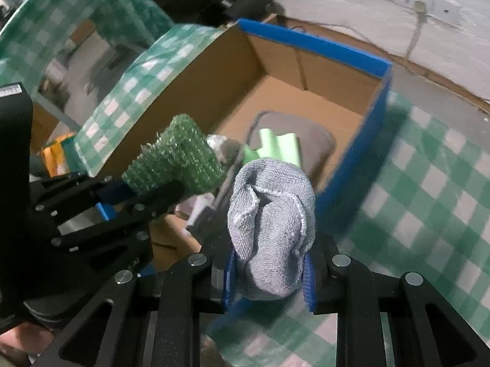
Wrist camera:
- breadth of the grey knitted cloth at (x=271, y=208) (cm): 3.4
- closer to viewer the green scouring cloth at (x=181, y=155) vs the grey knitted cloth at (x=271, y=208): grey knitted cloth
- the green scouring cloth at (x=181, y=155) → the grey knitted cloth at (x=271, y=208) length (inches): 4.7
